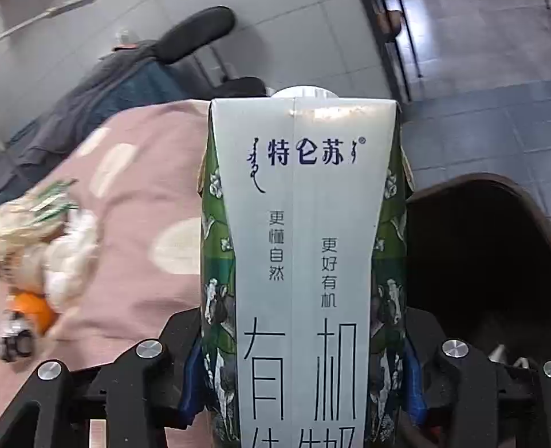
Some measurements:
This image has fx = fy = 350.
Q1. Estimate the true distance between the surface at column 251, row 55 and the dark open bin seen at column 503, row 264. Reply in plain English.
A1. The segment joining the surface at column 251, row 55 and the dark open bin seen at column 503, row 264 has a length of 116.8 centimeters.

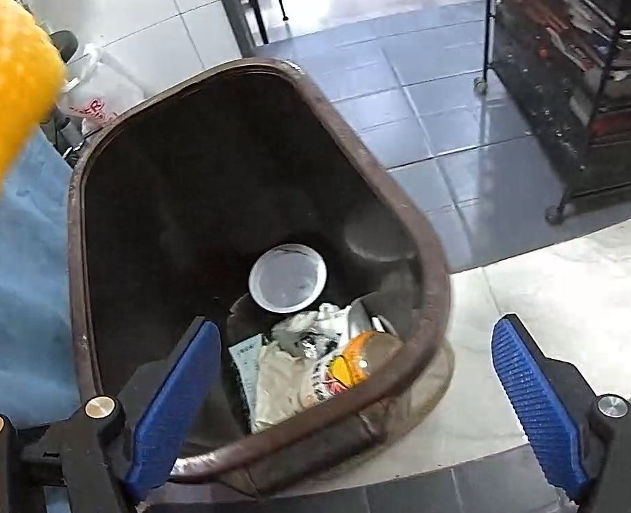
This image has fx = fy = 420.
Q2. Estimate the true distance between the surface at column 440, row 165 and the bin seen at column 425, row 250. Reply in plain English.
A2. The segment joining the surface at column 440, row 165 and the bin seen at column 425, row 250 has a length of 75.5 centimeters.

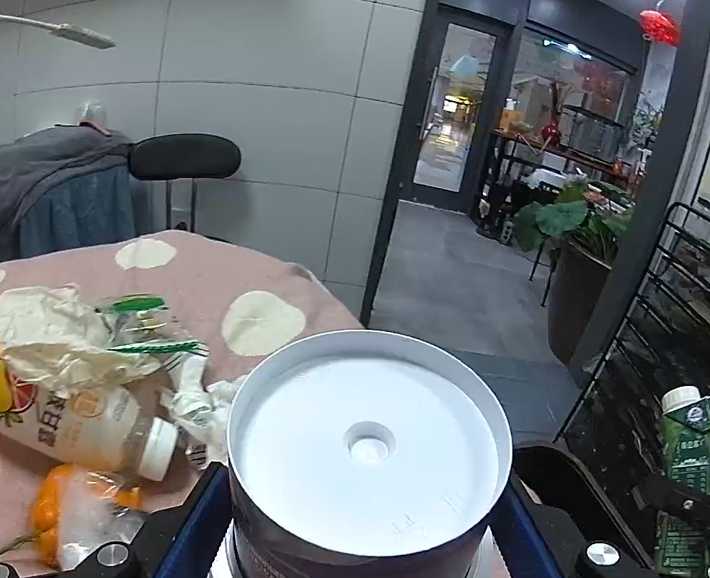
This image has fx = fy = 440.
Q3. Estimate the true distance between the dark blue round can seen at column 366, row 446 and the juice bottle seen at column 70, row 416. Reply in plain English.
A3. The segment joining the dark blue round can seen at column 366, row 446 and the juice bottle seen at column 70, row 416 has a length of 20.6 centimeters.

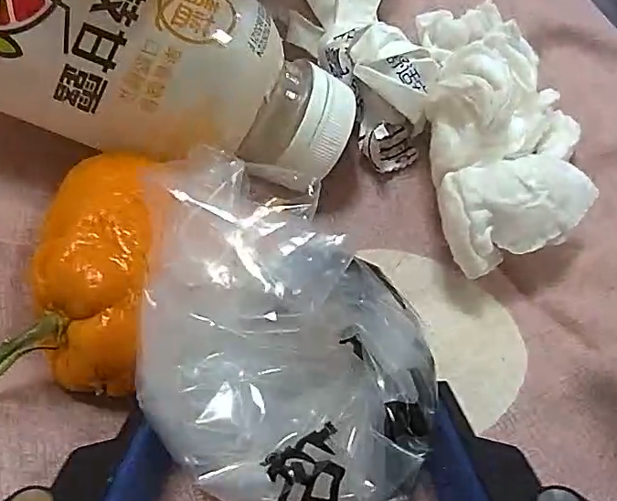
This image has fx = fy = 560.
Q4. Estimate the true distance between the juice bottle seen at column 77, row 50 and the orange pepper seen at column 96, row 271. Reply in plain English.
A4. The segment joining the juice bottle seen at column 77, row 50 and the orange pepper seen at column 96, row 271 has a length of 5.4 centimeters.

